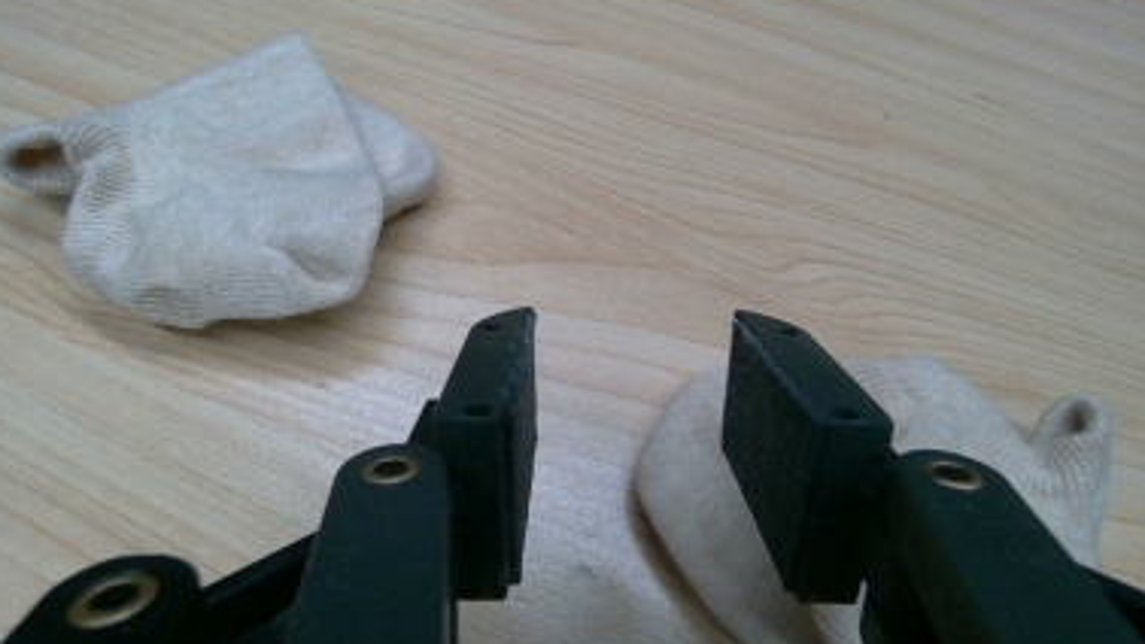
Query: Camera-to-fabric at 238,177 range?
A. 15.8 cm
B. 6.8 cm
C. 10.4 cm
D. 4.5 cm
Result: A. 15.8 cm
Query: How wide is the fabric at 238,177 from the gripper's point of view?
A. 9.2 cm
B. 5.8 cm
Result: A. 9.2 cm
